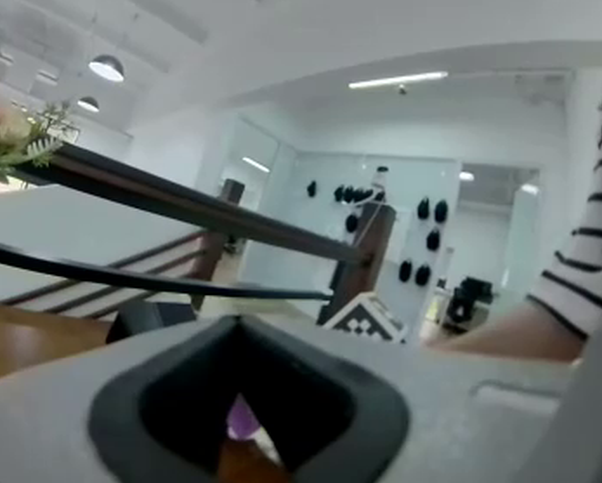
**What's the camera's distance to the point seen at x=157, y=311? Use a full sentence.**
Relative to the camera, the point seen at x=157, y=311 sits at a depth of 0.40 m.

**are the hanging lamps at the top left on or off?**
they look on

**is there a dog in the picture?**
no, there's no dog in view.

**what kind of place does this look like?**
an indoor room with white walls, like an office or studio

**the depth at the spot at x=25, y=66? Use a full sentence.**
In this image, the depth of the spot at x=25, y=66 is roughly 2.54 m.

